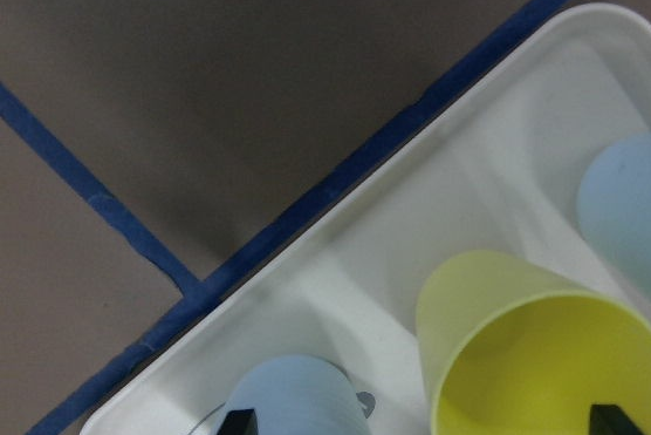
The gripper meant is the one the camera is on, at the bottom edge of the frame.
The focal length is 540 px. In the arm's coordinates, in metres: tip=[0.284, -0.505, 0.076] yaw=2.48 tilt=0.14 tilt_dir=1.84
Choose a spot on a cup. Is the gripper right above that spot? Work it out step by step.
Cup: pixel (523, 347)
Where the gripper would land: (420, 418)
Error right in the picture ≈ 0.057 m
Error up in the picture ≈ -0.011 m (measured parallel to the ground, though from here the point appears above the landing spot)
Picture right, in the arm's axes = (cos(yaw), sin(yaw)) = (cos(2.48), sin(2.48)) = (-0.789, 0.614)
Picture up, in the arm's axes = (-sin(yaw), cos(yaw)) = (-0.614, -0.789)
Move = error right · picture right + error up · picture up = 0.057 · (-0.789, 0.614) + (-0.011) · (-0.614, -0.789) = (-0.038, 0.044) m
New position = tip + move = (0.284, -0.505) + (-0.038, 0.044) = (0.246, -0.461) m
Length of the move = √((-0.038)² + 0.044²) = 0.058 m
Lined up (within 0.02 m)? 0.058 ≥ 0.02, so no
